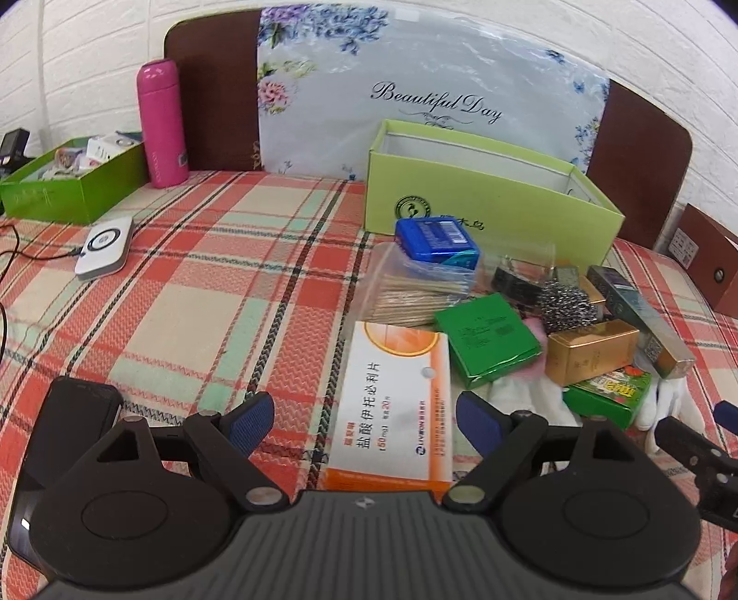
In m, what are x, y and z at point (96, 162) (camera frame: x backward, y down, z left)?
(-0.379, -0.238, 0.423)

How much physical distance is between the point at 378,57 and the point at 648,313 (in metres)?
0.415

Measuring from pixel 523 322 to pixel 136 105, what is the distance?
2.111 feet

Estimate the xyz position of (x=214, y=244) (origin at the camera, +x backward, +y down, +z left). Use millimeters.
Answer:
(-314, -68, 148)

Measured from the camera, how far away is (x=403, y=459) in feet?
0.546

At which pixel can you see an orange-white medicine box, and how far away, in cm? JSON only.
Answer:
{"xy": [397, 402], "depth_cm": 19.3}

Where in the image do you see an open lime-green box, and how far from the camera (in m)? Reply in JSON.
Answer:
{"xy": [485, 194], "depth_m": 0.296}

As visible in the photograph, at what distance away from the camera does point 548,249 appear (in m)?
0.325

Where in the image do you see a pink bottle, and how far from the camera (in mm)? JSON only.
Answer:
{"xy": [162, 125], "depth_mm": 365}

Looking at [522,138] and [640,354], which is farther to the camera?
[522,138]

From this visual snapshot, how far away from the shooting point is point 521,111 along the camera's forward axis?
365 mm

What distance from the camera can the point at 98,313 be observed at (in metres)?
0.232

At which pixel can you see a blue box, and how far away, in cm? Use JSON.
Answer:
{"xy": [436, 240], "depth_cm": 25.7}

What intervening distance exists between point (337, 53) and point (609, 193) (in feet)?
1.473

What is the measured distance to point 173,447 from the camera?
0.277 ft

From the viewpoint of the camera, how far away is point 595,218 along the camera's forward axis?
0.939ft

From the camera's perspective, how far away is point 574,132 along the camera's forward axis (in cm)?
36.6

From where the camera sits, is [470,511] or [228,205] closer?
[470,511]

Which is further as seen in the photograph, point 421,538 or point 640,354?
point 640,354

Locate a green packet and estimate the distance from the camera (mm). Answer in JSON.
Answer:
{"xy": [489, 337], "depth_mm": 232}

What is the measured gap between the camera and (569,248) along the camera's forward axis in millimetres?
317

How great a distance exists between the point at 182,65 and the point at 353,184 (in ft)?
1.081
